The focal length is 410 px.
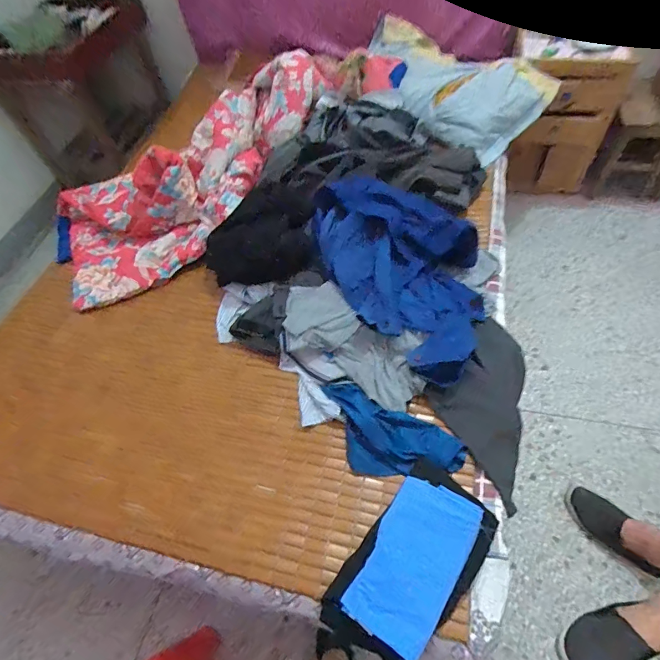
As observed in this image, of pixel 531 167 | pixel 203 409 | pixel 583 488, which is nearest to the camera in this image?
pixel 203 409

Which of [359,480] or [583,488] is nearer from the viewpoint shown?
[359,480]

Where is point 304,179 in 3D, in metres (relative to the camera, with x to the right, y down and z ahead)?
(-0.069, -0.409, 1.105)

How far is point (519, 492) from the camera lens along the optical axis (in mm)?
1158

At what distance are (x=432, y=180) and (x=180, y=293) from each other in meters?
0.78

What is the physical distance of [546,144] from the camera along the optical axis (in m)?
1.67

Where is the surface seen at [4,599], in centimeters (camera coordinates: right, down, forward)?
(-93.6, 77.4, 116.6)

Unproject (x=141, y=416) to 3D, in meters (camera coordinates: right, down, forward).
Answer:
(-0.456, 0.209, 0.981)

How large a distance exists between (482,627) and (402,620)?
13.2 centimetres

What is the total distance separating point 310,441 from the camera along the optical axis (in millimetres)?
850

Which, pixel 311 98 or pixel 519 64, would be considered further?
pixel 519 64

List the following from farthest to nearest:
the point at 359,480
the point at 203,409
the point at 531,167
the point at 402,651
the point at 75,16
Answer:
the point at 75,16 → the point at 531,167 → the point at 203,409 → the point at 359,480 → the point at 402,651

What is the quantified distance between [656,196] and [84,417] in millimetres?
2328

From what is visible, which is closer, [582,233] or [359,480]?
[359,480]

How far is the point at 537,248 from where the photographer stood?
1.73 m

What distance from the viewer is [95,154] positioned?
2428mm

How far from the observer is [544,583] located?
3.418 ft

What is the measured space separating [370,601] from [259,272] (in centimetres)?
78.9

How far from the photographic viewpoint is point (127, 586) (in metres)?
1.15

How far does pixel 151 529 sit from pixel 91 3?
240.5cm

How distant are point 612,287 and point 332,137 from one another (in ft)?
3.88

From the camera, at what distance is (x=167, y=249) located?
118.2 centimetres

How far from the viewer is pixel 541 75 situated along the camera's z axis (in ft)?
4.53
